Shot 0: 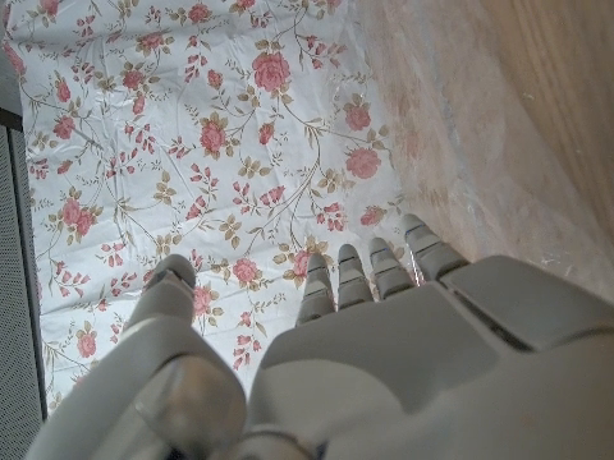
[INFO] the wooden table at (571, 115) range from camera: 0.14m
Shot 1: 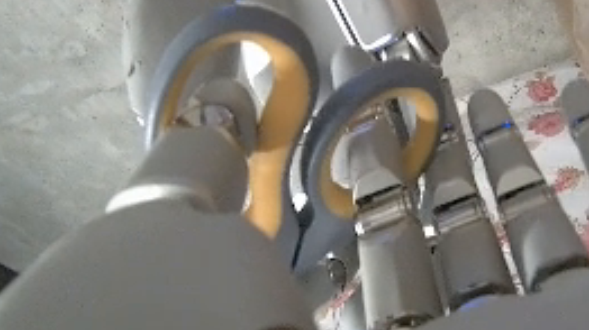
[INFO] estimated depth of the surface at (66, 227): 1.46m
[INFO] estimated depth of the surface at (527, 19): 0.88m
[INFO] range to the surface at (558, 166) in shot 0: 0.14m
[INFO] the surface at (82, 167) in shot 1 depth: 1.29m
